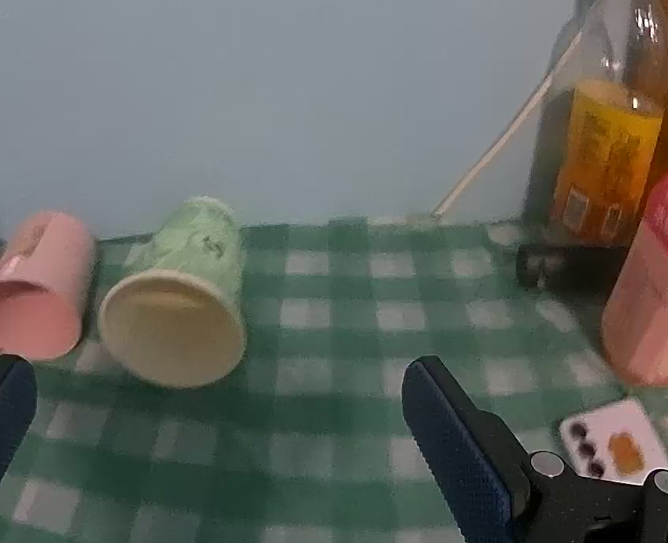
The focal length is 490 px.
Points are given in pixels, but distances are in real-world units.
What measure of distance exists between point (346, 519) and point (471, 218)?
30.7cm

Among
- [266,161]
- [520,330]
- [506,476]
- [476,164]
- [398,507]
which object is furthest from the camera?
[476,164]

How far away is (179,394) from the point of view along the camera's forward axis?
287mm

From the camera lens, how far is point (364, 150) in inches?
15.74

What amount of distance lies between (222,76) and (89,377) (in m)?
0.241

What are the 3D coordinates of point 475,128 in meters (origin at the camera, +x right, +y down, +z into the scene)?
(0.128, -0.120, 0.401)

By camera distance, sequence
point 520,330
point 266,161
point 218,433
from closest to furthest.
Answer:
point 218,433, point 520,330, point 266,161

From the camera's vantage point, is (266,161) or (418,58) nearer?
(418,58)

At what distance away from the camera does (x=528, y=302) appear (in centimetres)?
36.6

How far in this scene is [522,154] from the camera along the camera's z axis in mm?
421

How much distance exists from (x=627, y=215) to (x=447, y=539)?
297 millimetres

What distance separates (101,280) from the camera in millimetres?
366

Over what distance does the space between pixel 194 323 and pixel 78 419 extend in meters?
0.098

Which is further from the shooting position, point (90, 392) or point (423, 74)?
point (423, 74)

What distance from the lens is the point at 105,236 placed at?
409 millimetres

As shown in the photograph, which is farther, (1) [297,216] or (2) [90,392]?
(1) [297,216]

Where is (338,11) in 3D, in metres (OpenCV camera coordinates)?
(0.011, -0.189, 0.324)

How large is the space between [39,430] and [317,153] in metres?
0.296

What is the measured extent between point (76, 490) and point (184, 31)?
12.48 inches

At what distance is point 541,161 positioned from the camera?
0.429 m

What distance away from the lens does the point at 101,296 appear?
1.153 feet

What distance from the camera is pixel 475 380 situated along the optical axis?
30.9 centimetres

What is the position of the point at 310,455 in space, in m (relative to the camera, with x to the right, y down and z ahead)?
(-0.009, 0.104, 0.262)
